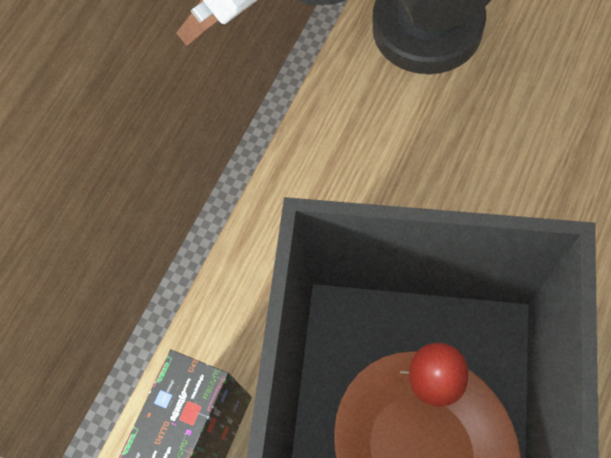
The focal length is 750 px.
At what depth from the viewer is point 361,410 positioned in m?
0.713

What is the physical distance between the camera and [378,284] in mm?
812

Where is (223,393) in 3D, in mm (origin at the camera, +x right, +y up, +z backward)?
(-74, -148, -675)

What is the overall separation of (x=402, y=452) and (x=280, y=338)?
192 millimetres

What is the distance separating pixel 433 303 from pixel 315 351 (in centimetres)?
14.0

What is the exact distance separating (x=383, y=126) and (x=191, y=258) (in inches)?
31.27

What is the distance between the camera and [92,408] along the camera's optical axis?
150.3cm

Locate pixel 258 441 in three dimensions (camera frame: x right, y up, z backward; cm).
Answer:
(-3.6, -16.2, -57.2)

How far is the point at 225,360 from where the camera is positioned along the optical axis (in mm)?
820

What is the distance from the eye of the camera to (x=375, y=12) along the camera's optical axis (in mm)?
928

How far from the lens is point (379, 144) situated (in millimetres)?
900

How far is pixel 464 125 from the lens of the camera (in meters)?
0.900

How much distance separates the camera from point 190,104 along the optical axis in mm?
1381

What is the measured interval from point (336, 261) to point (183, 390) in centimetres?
19.9

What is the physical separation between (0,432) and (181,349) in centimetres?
55.5

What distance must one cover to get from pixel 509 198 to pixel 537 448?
290 millimetres

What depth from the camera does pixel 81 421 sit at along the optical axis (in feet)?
4.888

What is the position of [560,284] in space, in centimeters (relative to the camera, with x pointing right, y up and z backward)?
(22.9, -5.0, -66.8)
